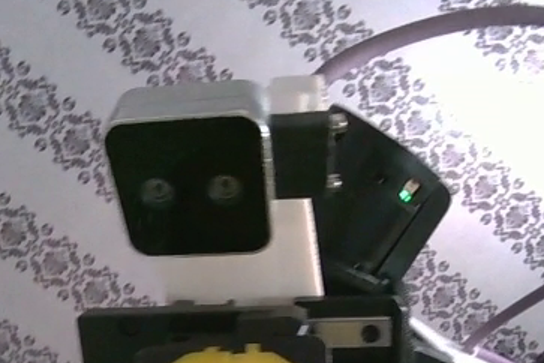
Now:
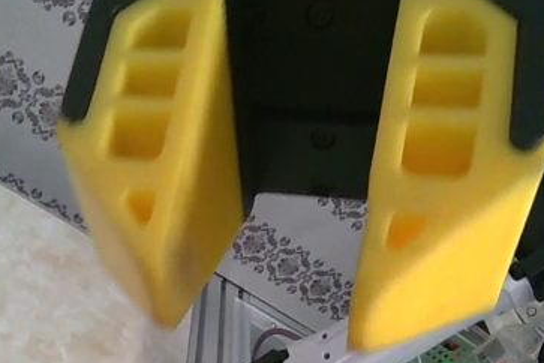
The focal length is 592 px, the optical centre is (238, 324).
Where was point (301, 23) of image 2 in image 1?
moved
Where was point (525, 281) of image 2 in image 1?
out of view
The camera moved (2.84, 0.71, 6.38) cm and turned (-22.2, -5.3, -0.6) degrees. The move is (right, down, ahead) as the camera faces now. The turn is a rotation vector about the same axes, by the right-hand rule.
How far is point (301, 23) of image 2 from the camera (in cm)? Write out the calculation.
Same point in image 1: it moved, so can't triangulate
Estimated depth ~ 13.4 cm
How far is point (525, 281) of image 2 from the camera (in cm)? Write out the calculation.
Same point in image 1: out of view, so can't triangulate
Estimated depth ~ 42.1 cm
